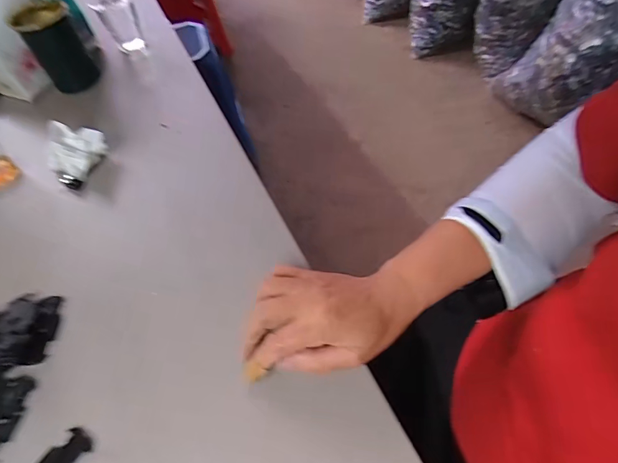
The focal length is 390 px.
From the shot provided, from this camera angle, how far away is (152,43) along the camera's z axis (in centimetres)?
63.8

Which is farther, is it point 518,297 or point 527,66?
point 527,66

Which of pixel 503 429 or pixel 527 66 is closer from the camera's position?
pixel 503 429

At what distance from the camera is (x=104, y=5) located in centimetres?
58.1

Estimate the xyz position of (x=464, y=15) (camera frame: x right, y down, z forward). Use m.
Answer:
(0.621, -0.865, 1.588)

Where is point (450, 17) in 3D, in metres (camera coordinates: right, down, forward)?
(0.571, -0.863, 1.600)

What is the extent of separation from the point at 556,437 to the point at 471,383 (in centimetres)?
10.6

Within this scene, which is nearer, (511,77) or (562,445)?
(562,445)

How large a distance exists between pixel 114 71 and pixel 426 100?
1321 millimetres

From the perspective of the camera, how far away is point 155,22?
2.138ft

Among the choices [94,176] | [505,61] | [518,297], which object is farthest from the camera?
[505,61]

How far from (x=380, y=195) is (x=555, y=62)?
65.2cm

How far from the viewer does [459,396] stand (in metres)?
0.369

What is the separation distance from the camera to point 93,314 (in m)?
0.352

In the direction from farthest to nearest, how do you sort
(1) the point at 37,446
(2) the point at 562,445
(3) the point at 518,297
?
(3) the point at 518,297
(1) the point at 37,446
(2) the point at 562,445

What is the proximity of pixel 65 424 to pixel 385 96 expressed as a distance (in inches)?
65.55

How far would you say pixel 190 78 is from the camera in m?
0.589

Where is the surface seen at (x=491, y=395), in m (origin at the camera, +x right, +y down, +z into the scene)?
(0.151, 0.137, 0.323)

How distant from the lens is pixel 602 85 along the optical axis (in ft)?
3.847

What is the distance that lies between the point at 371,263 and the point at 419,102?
2.788 feet

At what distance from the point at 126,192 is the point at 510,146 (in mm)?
1324

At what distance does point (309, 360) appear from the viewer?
29.3 cm

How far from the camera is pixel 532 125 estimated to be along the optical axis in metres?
1.404
